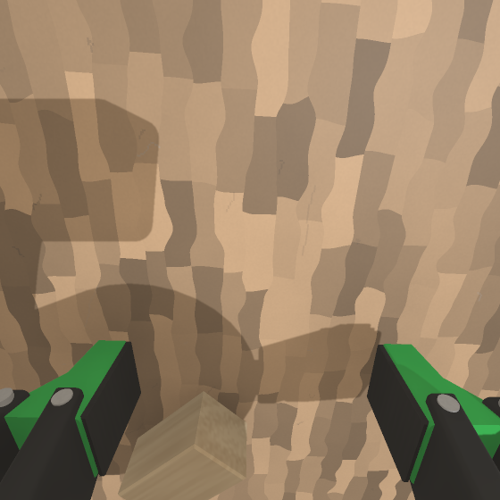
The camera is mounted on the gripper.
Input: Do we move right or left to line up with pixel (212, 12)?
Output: left
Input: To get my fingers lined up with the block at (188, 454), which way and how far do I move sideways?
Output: left 2.2cm
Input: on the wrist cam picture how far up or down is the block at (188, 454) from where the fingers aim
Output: down 3.0cm
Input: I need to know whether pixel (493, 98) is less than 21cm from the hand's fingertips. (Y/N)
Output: Y
